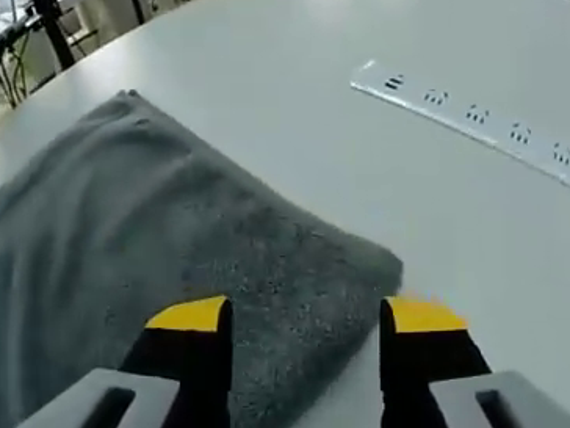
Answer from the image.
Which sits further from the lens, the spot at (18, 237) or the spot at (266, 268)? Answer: spot at (18, 237)
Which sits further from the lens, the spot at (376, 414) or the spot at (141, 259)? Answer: spot at (141, 259)
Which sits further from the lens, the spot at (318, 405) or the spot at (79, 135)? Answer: spot at (79, 135)
